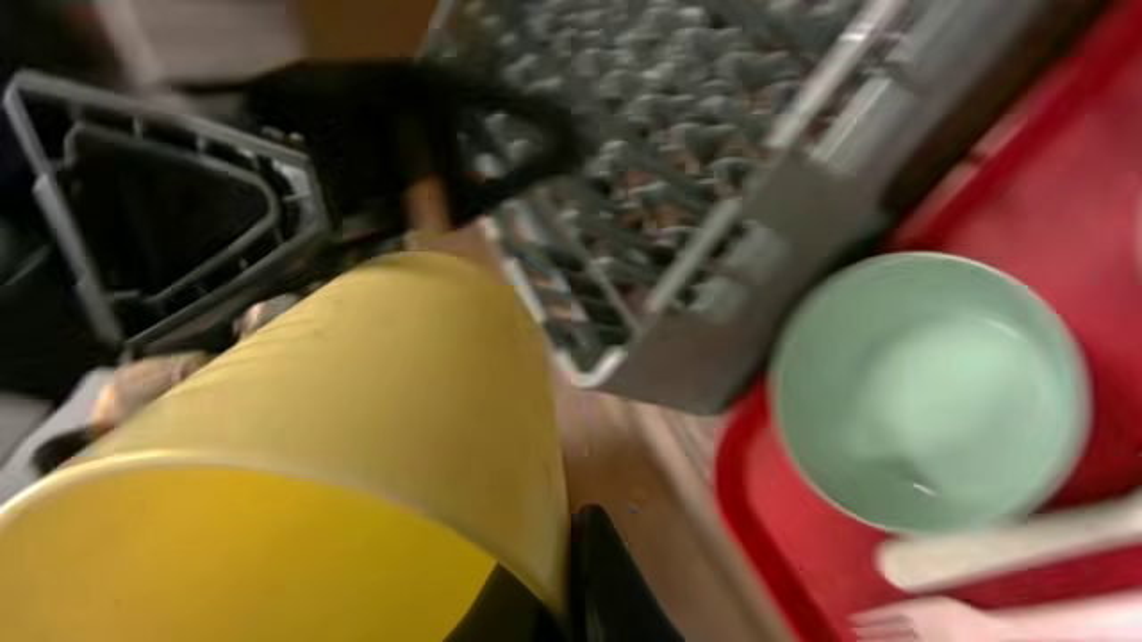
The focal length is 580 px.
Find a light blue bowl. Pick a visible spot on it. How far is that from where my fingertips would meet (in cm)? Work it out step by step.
Where the fingertips would meet: pixel (564, 531), depth ≈ 9.5 cm
Light blue bowl: pixel (930, 377), depth ≈ 27.7 cm
Ahead = object depth − fingertip depth = 27.7 − 9.5 = 18.2 cm
Right of the fingertips ≈ 17.6 cm
Down from the fingertips ≈ -0.7 cm
Straight-line distance = √(ahead² + right² + down²) = √(18.2² + 17.6² + (-0.7)²) = 25.3 cm
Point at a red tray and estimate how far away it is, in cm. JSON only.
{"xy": [1032, 213], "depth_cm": 25.7}
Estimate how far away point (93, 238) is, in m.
0.132
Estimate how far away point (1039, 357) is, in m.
0.246
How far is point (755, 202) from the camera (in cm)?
26.9
